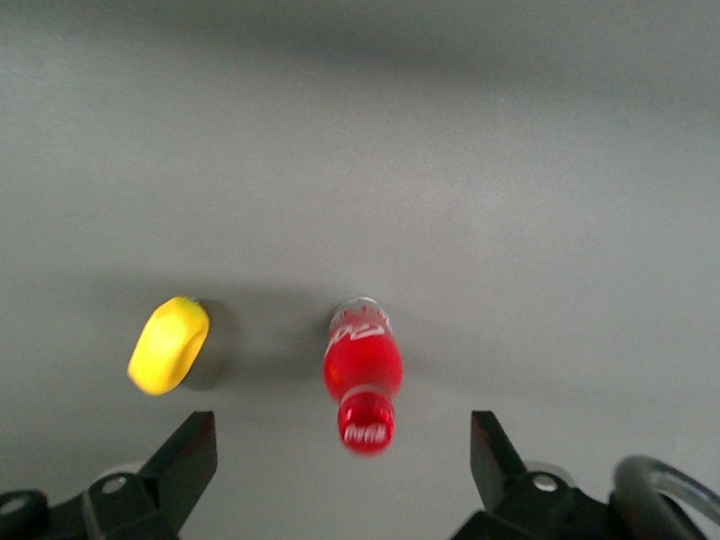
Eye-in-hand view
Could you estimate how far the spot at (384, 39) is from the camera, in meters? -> 0.340 m
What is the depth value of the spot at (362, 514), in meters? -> 0.405 m
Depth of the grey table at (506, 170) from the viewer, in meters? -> 0.361 m
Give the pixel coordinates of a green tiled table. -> I can't tell, because I don't see any green tiled table.
